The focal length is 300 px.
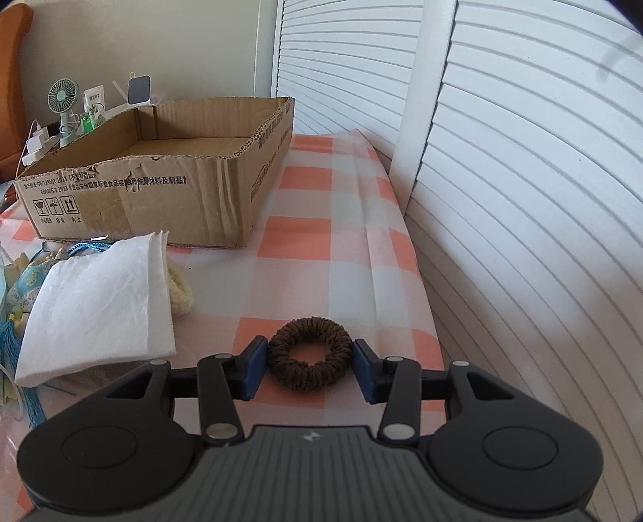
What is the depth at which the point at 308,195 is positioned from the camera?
297 millimetres

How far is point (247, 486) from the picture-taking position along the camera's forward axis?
44mm

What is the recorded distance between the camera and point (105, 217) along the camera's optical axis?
20.2 centimetres

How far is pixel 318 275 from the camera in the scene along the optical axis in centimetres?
21.5

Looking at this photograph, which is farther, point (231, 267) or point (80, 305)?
point (231, 267)

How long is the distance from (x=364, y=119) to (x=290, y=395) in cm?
47.3

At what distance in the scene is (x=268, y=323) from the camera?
183 millimetres

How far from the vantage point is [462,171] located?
26.5 cm

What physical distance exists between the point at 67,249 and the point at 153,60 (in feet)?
2.827

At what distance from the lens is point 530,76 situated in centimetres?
15.5

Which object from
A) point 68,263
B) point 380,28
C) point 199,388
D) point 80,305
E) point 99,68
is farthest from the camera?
point 99,68

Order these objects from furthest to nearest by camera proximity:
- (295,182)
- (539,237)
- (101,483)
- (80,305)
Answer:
(295,182) > (539,237) > (80,305) > (101,483)

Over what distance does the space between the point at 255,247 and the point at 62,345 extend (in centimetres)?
15.9

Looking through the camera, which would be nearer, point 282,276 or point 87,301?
point 87,301

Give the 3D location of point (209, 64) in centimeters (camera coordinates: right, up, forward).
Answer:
(-34.6, 70.0, 77.1)

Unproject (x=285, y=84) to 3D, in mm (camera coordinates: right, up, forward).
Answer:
(-86, 582, 778)

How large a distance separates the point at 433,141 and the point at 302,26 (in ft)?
1.961

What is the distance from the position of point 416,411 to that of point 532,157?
0.770 ft

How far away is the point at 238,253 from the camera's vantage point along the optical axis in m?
0.227

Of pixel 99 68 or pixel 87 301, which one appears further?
pixel 99 68

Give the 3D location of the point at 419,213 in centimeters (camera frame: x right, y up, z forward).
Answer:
(13.0, 7.6, 34.7)

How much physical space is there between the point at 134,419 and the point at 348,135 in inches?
19.42

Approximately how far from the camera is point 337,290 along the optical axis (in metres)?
0.206
